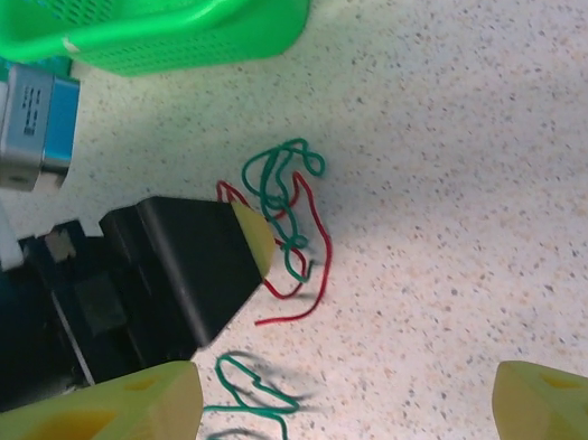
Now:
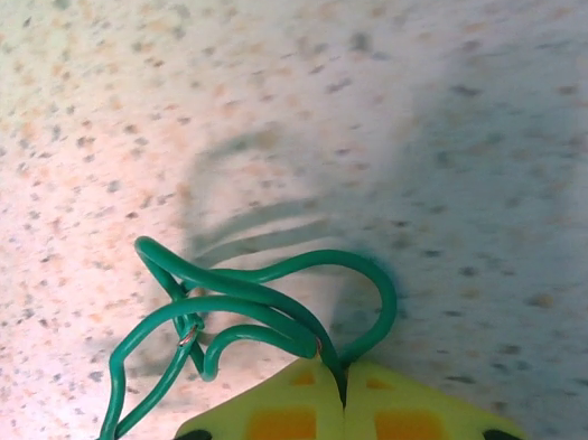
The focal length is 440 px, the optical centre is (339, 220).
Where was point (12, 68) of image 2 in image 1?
[252, 100]
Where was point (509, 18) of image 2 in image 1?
[395, 96]
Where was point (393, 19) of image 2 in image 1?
[368, 95]
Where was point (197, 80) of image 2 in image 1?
[312, 106]
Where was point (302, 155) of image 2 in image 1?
[338, 127]
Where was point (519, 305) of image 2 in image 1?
[390, 169]
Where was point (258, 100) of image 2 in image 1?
[328, 112]
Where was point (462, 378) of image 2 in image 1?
[372, 193]
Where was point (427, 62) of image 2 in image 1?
[375, 105]
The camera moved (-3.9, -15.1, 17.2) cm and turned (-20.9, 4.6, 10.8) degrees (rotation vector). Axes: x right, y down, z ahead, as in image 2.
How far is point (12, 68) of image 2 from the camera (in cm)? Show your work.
In image 1: (252, 100)
Lens distortion: small
Without the rotation = (252, 100) rotated by (20.9, -4.6, -10.8) degrees = (151, -78)
Shift in y = -78 - 68 = -146 px
Pixels from centre = -78 - 220 = -298 px
Depth = (focal length · move down - pixels from centre · move ahead) / shift = (440 · (-15.1) - (-298) · 17.2) / (-146) = (-6644 - (-5125.6)) / (-146) = -1518.4 / (-146) = 10.4 cm
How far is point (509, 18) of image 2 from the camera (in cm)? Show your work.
In image 1: (395, 96)
Lens distortion: small
Without the rotation = (395, 96) rotated by (20.9, -4.6, -10.8) degrees = (321, -112)
Shift in x = 321 - 509 = -188 px
Pixels from centre = 321 - 339 = -18 px
Depth = (focal length · move right - pixels from centre · move ahead) / shift = (440 · (-3.9) - (-18) · 17.2) / (-188) = (-1716 - (-309.6)) / (-188) = -1406.4 / (-188) = 7.5 cm
